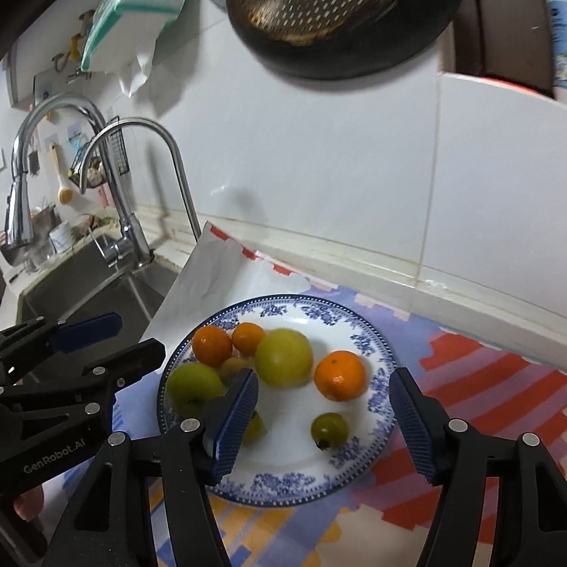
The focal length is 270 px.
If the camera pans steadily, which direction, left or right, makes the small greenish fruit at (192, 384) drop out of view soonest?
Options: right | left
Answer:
right
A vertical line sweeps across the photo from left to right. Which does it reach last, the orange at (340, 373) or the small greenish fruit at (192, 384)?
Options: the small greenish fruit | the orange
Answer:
the orange
